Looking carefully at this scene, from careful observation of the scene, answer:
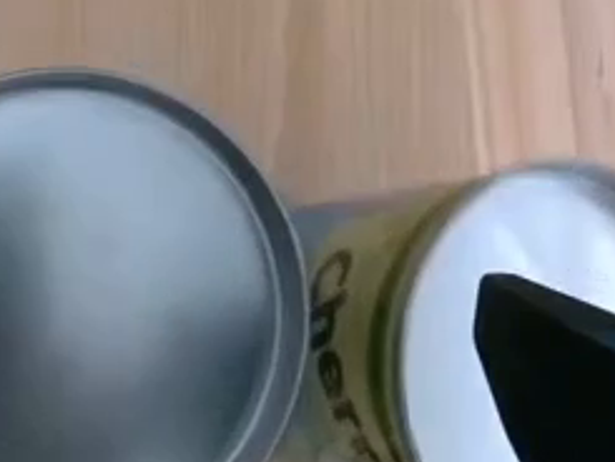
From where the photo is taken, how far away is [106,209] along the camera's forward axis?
0.12 metres

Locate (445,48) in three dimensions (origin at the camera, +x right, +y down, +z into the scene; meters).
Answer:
(0.040, -0.055, 0.253)

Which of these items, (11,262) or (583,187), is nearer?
(11,262)

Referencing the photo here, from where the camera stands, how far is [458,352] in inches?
5.27

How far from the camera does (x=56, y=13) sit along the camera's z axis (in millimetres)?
201

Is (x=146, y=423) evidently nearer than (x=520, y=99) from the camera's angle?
Yes

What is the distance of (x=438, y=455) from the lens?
130 millimetres

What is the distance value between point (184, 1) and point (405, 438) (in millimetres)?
136

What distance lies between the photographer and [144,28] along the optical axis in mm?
211

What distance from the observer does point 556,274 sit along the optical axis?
0.474 feet

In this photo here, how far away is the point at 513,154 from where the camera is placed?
0.45m

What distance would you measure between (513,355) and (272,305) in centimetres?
4.2

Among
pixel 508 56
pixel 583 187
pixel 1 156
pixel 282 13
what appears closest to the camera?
pixel 1 156

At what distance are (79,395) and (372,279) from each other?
0.05 meters

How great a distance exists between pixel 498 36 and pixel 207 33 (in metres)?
0.27

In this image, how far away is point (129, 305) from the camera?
0.12 metres

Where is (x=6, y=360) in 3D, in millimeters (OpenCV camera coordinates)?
(-44, 19, 117)

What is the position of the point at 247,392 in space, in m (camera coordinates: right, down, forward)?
(-0.010, 0.026, 0.133)

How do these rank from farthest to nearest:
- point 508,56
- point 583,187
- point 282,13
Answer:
1. point 508,56
2. point 282,13
3. point 583,187

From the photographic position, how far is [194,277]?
13.0 centimetres

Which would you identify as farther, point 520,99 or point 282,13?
point 520,99

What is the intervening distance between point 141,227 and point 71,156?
16mm

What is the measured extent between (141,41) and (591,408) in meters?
0.15
